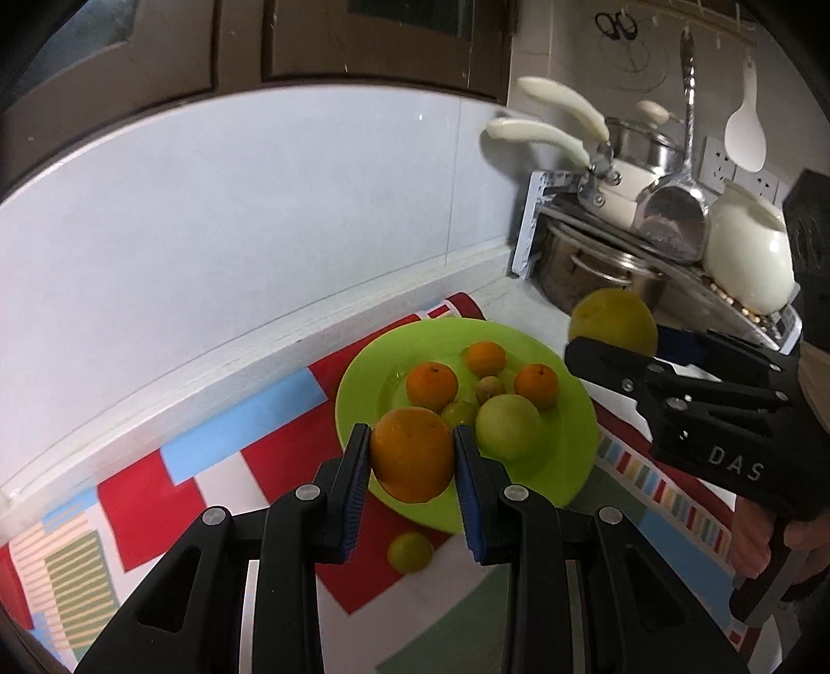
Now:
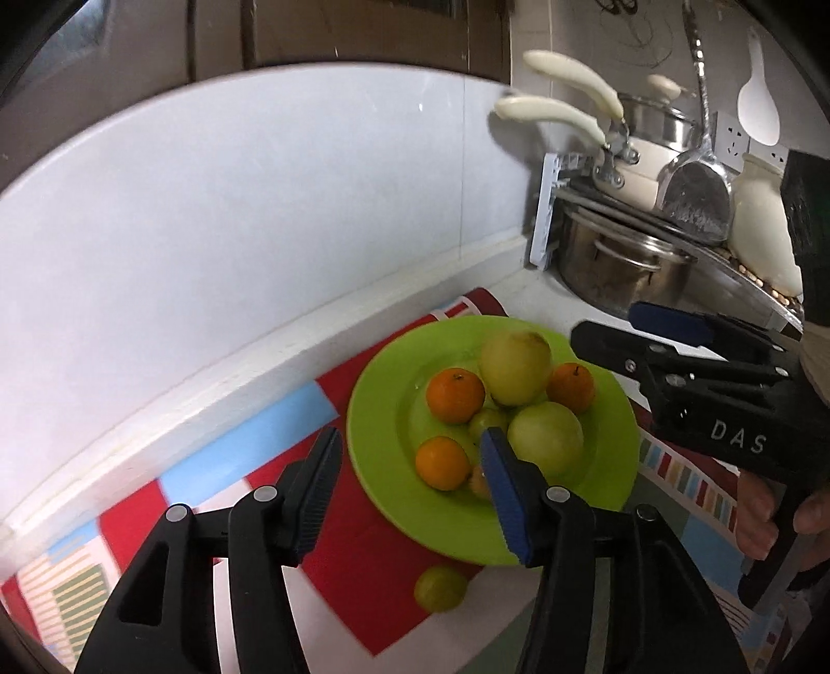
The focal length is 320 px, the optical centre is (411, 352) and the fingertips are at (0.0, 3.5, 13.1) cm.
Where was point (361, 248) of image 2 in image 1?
[356, 251]
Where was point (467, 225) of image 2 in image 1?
[454, 235]
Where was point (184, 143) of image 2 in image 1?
[204, 150]
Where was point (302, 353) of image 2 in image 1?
[298, 342]
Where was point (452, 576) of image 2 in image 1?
[421, 541]
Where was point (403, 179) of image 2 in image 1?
[398, 191]
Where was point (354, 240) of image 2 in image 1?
[350, 244]
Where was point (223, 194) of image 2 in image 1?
[237, 198]
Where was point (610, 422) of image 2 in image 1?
[572, 419]
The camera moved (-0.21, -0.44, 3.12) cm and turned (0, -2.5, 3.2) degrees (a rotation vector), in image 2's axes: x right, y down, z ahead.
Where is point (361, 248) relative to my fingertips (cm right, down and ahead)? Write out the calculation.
Match in image 1: (356, 251)
Lens distortion: small
With the camera's turn undone = (356, 251) rotated by (0, 2.5, -3.2) degrees = (365, 255)
Disparity in y = 255 − 248 = 7 px, too small to triangulate
Depth ≈ 24.6 cm
Right of the camera ≈ -4.0 cm
Down from the camera ≈ -8.4 cm
From the fingertips = (right, down, depth) − fingertips = (-4.0, -8.4, 24.6) − (0.0, 3.5, 13.1) = (-4.0, -11.9, 11.5) cm
Is that point where the fingertips would close? no
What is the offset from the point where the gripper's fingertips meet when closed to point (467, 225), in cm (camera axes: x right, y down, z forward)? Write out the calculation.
Match in image 1: (454, 235)
Lens distortion: small
With the camera's turn undone = (454, 235) rotated by (0, 2.5, -3.2) degrees = (462, 232)
Disparity in y = 232 − 225 = 7 px, too small to triangulate
Depth ≈ 32.1 cm
Right of the camera ≈ 6.0 cm
Down from the camera ≈ -13.6 cm
From the fingertips = (right, down, depth) − fingertips = (6.0, -13.6, 32.1) − (0.0, 3.5, 13.1) = (6.0, -17.1, 19.0) cm
Is that point where the fingertips would close? no
